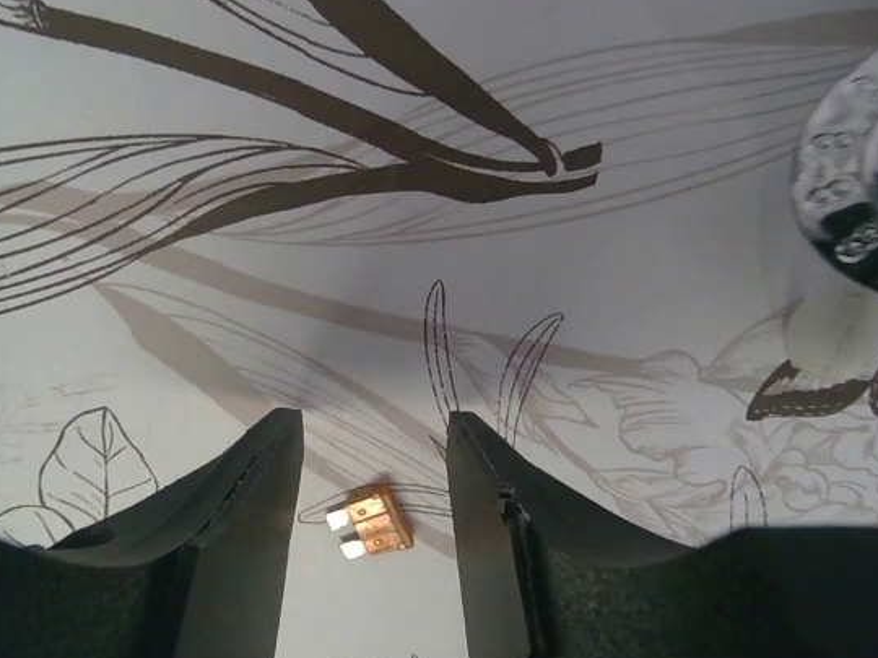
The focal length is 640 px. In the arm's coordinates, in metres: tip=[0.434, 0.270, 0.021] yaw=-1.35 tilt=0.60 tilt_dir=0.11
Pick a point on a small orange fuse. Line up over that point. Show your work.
Small orange fuse: pixel (369, 510)
Where the gripper would land: (358, 408)
Error right in the image ≈ 0.003 m
Error up in the image ≈ -0.028 m
Image right, in the arm's axes = (cos(yaw), sin(yaw)) = (cos(-1.35), sin(-1.35)) = (0.219, -0.976)
Image up, in the arm's axes = (-sin(yaw), cos(yaw)) = (0.976, 0.219)
Move = error right × image right + error up × image up = 0.003 × (0.219, -0.976) + (-0.028) × (0.976, 0.219) = (-0.027, -0.009) m
Target = tip + move = (0.434, 0.270) + (-0.027, -0.009) = (0.407, 0.261) m
Distance to move = √((-0.027)² + (-0.009)²) = 0.028 m
Lined up to begin with (within 0.02 m)? 0.028 ≥ 0.02, so no
